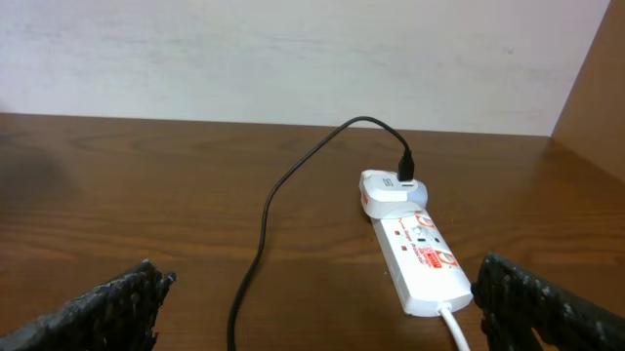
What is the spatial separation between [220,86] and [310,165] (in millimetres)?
237

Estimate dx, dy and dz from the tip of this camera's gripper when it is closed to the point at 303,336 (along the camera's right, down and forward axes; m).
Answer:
(-0.005, 0.099, 0.164)

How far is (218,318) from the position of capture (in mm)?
267

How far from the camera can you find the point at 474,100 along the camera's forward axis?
0.623 meters

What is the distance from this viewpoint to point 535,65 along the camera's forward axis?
591mm

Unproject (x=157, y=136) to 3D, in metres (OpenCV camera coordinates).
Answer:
(-0.261, -0.064, 0.543)

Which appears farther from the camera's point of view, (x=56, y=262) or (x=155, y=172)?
(x=155, y=172)

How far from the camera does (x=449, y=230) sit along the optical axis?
38.6cm

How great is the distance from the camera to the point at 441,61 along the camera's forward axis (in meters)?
0.580

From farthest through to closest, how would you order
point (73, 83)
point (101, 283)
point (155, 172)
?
point (73, 83) > point (155, 172) > point (101, 283)

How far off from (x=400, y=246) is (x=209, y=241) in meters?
0.202

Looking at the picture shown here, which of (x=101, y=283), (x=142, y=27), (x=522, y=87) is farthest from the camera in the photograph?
(x=522, y=87)

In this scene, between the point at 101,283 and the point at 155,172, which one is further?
the point at 155,172

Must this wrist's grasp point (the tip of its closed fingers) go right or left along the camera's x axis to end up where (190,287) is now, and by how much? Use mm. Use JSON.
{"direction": "left", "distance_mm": 109}

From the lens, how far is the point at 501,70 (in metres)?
0.593

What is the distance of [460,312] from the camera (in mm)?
285

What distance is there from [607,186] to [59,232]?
2.527ft

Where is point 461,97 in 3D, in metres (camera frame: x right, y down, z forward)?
(0.298, -0.151, 0.618)

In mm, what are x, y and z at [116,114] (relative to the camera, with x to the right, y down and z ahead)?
(-365, -113, 596)

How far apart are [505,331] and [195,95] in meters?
0.598

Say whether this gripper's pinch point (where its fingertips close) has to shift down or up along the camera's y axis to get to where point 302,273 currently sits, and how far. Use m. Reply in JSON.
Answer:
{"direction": "down", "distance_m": 0.064}

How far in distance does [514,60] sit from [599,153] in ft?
0.730

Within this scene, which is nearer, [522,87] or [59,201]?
[59,201]

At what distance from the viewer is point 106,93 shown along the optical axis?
0.575m

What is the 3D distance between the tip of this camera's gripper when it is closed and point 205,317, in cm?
21.2

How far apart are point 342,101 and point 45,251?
1.616 ft

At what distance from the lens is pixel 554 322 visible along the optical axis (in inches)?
2.58
